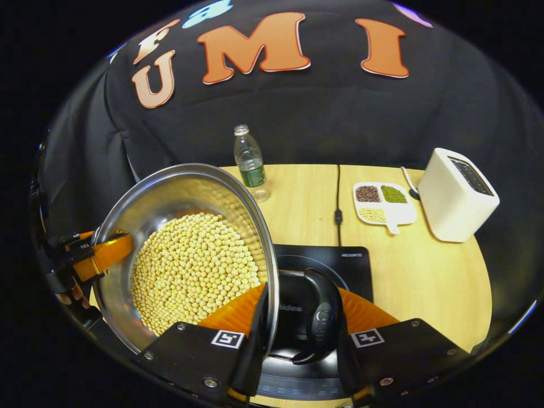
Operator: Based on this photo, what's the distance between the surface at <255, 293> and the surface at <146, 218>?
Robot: My estimate is 7.8 inches.
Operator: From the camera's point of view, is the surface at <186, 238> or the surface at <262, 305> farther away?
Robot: The surface at <186, 238> is further away.
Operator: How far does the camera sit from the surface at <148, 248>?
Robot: 8.0 inches from the camera.
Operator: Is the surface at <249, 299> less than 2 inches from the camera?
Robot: No.
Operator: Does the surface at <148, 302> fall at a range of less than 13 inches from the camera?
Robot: Yes.
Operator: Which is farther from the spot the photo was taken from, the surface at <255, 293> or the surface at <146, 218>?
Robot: The surface at <146, 218> is farther.
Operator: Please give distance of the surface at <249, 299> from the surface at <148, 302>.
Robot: About 6.5 inches, straight-line.
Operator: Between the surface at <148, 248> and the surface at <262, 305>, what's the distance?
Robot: Estimated: 7.7 inches.
